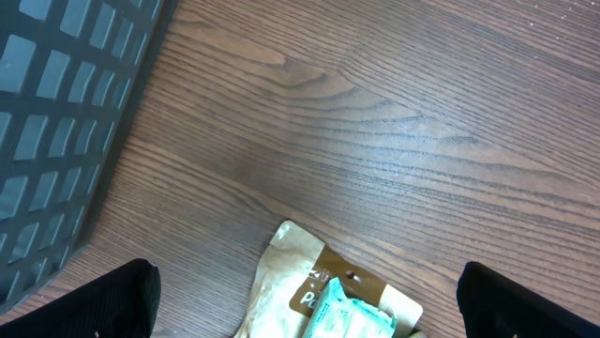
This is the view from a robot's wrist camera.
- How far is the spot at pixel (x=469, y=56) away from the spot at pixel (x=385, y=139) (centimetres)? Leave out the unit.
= 10.3
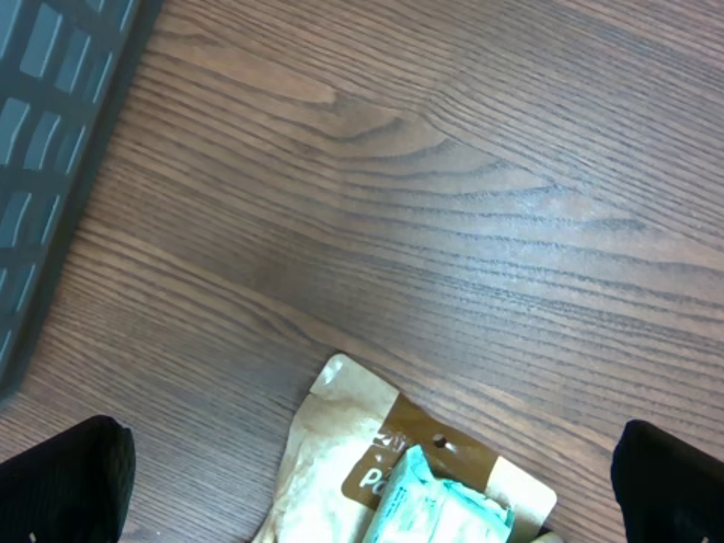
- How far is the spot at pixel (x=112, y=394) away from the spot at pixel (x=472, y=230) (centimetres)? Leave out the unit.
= 23.2
